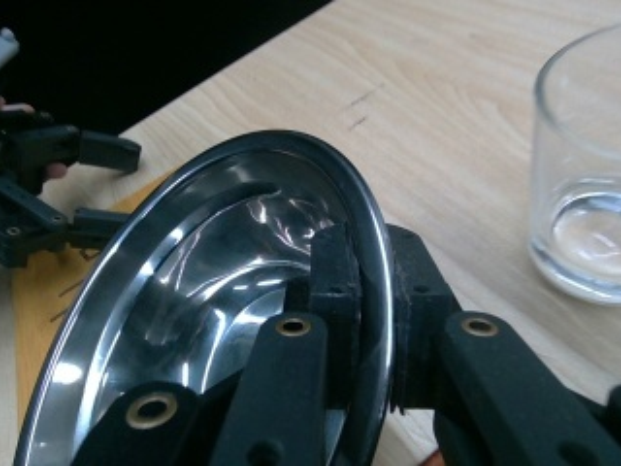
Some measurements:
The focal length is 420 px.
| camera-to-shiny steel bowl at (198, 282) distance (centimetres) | 17.5 |
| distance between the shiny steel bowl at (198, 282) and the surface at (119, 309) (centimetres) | 3.3 |
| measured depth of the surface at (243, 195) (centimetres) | 17.1 |
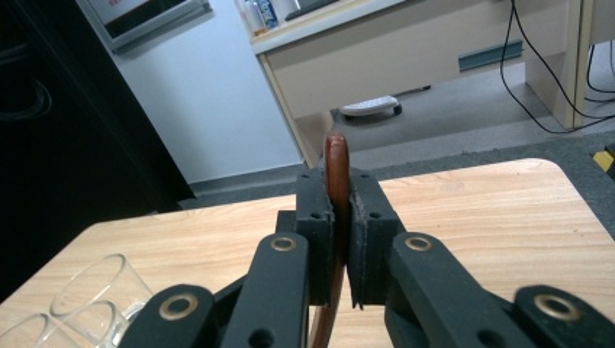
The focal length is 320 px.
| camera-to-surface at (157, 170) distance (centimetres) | 158.4 |
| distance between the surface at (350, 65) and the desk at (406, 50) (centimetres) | 23.6 |
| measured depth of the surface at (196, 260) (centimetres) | 41.7 |
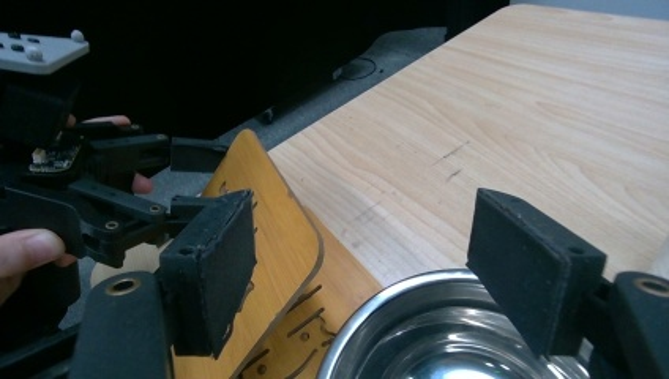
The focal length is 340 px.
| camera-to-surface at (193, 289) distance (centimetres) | 6.7 |
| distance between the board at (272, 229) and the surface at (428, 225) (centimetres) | 12.4 |
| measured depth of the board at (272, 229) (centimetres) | 18.4 |
